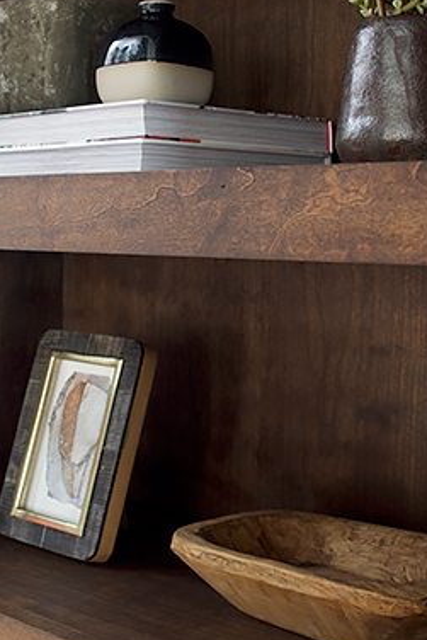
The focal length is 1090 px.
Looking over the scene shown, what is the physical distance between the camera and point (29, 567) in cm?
104

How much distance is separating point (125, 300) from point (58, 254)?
157 mm

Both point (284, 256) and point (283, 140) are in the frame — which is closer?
point (284, 256)

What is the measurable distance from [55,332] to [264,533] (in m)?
0.35

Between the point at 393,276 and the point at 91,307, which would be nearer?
the point at 393,276

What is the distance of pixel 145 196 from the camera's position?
777 mm

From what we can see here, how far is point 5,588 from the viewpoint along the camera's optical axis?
0.98 meters

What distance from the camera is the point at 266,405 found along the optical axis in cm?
113

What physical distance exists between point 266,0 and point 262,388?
397 millimetres

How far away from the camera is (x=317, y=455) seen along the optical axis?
3.56 feet

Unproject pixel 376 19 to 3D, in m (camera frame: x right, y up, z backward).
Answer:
(0.12, 0.21, -0.78)

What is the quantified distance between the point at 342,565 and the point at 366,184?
0.44m

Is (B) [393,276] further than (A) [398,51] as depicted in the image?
Yes

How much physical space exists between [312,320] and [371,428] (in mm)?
122

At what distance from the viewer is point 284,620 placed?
846 millimetres

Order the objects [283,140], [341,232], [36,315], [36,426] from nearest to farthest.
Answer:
[341,232] < [283,140] < [36,426] < [36,315]

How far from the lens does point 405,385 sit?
39.5 inches

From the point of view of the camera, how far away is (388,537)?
37.8 inches

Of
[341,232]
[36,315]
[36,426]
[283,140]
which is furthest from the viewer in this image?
[36,315]

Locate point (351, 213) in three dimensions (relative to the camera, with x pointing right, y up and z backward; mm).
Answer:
(81, 63, -643)

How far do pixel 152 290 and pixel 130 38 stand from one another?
37cm

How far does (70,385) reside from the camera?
1.14 metres

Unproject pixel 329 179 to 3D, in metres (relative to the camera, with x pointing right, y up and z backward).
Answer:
(0.07, 0.08, -0.65)
